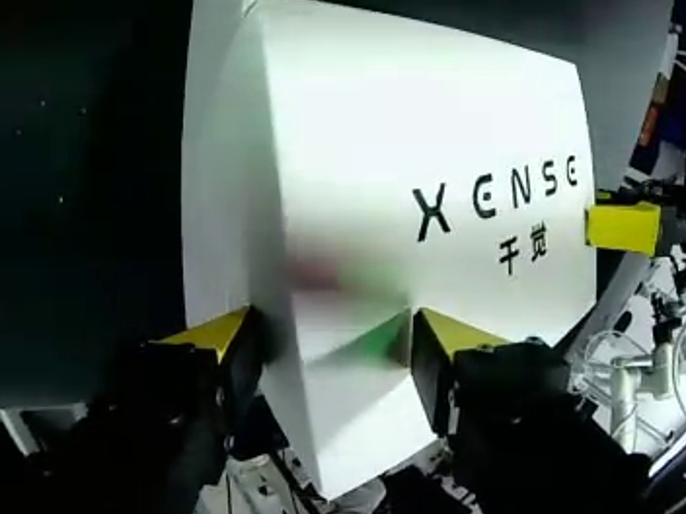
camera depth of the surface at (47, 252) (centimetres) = 12.2
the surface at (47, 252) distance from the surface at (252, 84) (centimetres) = 10.2
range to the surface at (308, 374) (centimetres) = 10.6
